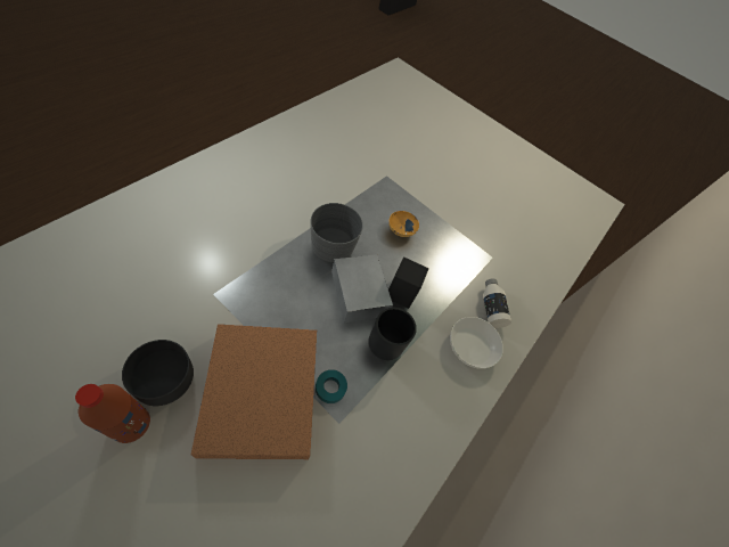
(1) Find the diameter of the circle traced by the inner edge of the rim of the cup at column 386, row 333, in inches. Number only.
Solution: 3
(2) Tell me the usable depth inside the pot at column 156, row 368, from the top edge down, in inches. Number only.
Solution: 2
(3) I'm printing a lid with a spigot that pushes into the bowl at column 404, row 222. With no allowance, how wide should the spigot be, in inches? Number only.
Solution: 3
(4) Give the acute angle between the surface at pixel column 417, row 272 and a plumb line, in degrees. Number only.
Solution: 90
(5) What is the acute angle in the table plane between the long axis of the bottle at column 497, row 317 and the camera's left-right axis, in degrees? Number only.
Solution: 89
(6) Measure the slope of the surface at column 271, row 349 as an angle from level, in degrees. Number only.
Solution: 0
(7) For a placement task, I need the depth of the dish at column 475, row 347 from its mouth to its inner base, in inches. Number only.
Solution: 1
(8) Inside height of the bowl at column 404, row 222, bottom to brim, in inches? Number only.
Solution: 1
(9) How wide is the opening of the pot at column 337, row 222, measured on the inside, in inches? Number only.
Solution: 5
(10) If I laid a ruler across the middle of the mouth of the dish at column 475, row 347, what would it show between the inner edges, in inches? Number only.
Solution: 5
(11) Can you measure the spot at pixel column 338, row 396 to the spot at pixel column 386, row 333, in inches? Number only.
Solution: 7
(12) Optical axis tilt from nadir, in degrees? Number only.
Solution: 34
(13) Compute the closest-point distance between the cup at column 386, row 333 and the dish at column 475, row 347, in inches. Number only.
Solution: 4
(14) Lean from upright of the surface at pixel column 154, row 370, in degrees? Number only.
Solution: 90
